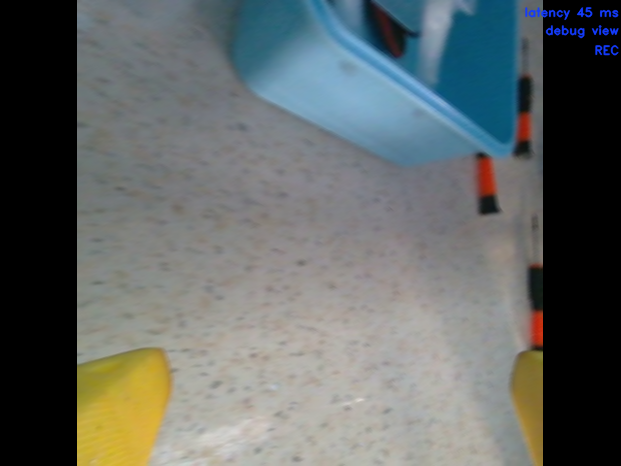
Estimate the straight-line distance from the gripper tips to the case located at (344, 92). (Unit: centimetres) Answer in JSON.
{"result_cm": 12.3}

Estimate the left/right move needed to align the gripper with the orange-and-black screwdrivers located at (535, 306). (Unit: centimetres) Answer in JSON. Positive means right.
{"right_cm": 19.0}

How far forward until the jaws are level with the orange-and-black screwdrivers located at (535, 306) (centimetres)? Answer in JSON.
{"result_cm": 22.8}

